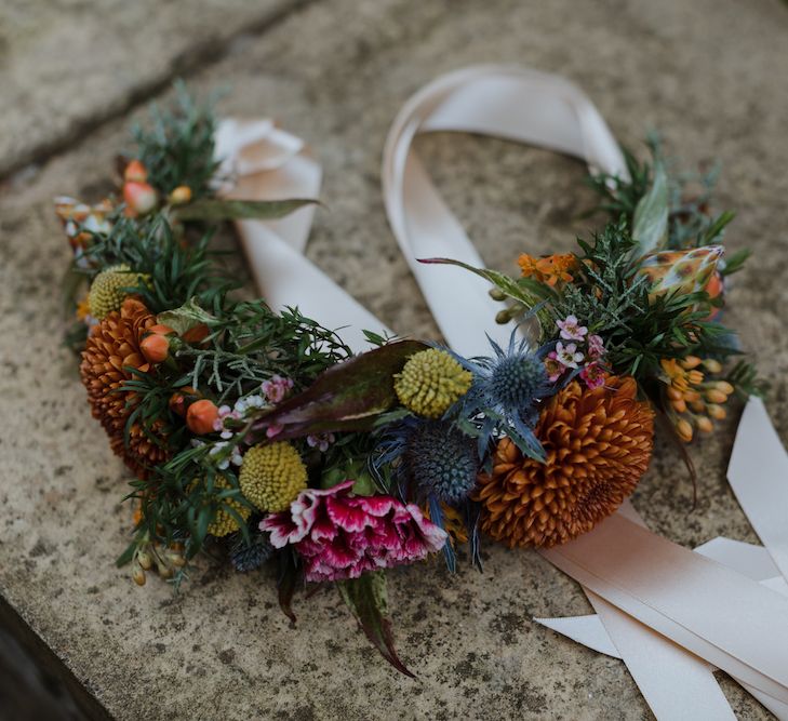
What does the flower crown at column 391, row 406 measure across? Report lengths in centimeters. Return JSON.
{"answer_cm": 19.5}
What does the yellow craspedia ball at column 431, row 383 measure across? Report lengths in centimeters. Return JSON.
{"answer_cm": 2.1}
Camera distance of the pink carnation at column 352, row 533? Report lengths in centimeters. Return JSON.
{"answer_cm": 35.6}
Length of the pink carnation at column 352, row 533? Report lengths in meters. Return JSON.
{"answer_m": 0.052}
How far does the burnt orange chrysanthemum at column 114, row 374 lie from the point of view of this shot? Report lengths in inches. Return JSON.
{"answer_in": 14.7}
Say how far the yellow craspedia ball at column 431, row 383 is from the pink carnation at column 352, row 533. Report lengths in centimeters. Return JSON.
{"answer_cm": 4.8}
